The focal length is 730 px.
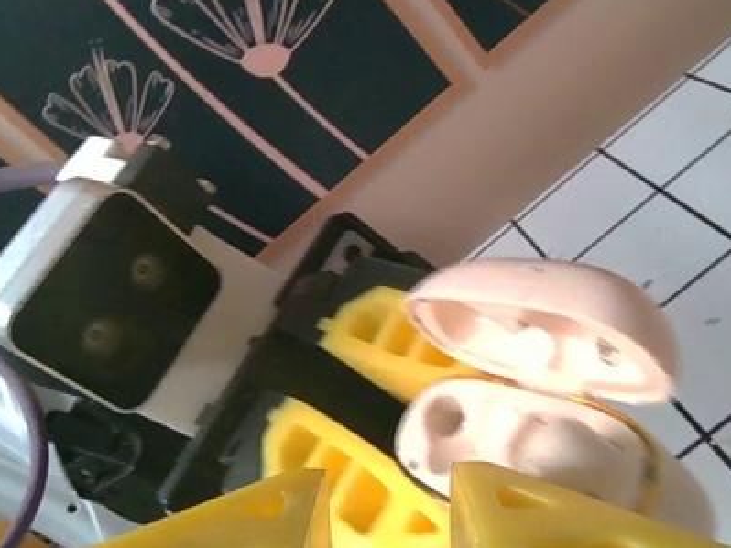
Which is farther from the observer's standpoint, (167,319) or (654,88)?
(654,88)

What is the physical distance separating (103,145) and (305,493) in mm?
142

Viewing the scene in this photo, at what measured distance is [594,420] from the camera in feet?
0.363

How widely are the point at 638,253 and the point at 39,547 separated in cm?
57.0

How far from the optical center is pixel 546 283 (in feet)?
0.366

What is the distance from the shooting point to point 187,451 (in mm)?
186

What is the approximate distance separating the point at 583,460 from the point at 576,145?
2.168 ft

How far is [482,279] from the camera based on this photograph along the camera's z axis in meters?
0.121

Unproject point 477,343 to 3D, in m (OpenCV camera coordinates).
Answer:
(0.021, 0.013, 0.136)

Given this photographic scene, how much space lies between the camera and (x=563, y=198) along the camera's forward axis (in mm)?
637

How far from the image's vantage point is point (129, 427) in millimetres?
288

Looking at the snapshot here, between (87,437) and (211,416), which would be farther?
(87,437)

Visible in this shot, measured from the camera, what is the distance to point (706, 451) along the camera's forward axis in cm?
39.3

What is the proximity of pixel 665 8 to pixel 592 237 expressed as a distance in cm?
27.2

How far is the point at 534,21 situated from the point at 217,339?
57.2 centimetres

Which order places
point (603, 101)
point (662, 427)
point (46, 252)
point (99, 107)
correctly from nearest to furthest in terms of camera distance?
point (46, 252)
point (662, 427)
point (99, 107)
point (603, 101)

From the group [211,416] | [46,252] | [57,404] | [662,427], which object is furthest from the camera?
[662,427]

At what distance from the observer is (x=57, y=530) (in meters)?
0.405

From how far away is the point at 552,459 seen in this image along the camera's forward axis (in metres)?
0.109

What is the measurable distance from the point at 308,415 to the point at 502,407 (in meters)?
0.054

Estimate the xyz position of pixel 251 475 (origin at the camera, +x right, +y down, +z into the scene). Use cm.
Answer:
(-2.6, 4.6, 16.7)

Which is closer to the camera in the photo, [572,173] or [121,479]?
[121,479]

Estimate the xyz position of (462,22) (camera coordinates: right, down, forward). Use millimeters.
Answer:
(90, -232, 657)
